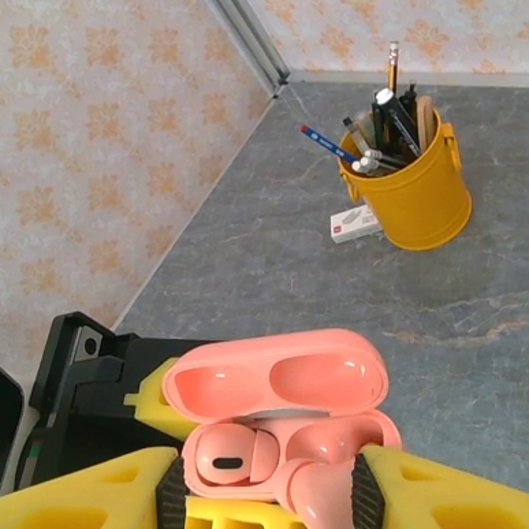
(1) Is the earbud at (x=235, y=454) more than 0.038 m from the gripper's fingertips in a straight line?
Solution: yes
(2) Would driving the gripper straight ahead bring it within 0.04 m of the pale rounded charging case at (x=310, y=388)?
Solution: yes
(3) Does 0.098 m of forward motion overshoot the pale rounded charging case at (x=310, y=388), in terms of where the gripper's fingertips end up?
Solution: yes
